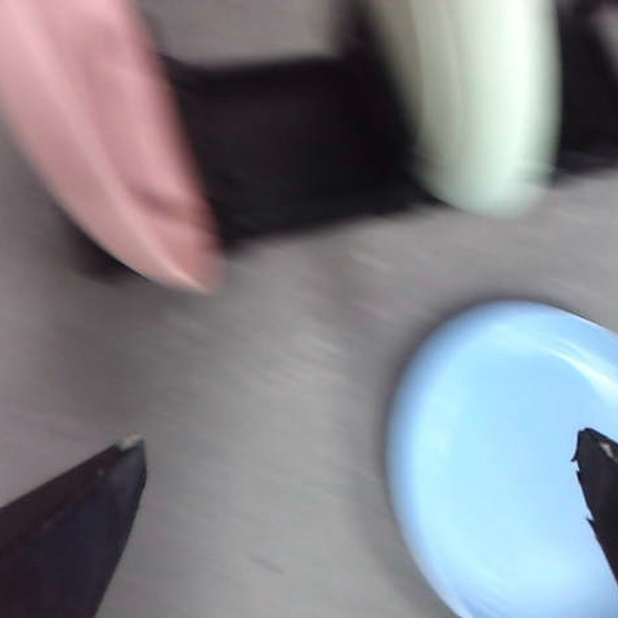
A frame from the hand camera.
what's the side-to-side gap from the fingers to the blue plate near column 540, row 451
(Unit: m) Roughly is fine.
0.11 metres to the right
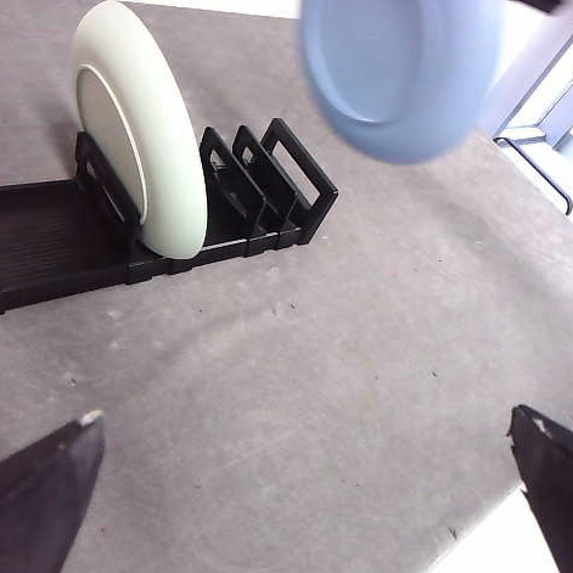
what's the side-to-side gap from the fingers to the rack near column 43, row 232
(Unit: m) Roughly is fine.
0.23 metres to the left
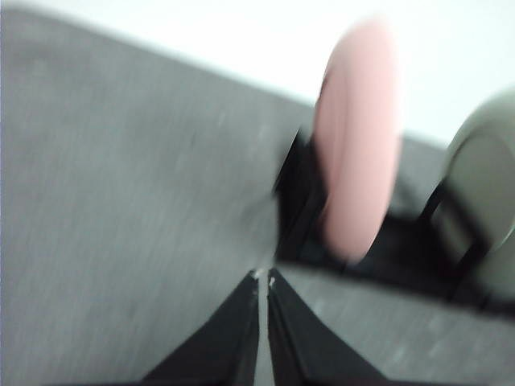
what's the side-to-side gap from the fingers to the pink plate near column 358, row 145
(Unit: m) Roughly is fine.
0.07 metres to the right
